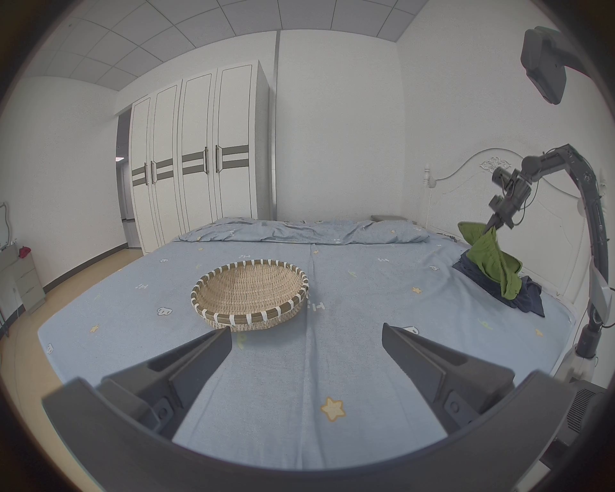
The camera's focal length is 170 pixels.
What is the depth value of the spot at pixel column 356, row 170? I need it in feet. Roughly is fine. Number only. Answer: 6
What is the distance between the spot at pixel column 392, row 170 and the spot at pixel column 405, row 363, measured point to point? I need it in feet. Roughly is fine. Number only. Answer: 7
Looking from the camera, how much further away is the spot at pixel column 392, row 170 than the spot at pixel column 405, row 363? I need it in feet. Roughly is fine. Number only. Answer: 6
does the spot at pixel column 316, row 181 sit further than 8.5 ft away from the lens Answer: no
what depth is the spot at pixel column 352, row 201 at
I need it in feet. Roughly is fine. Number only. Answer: 6
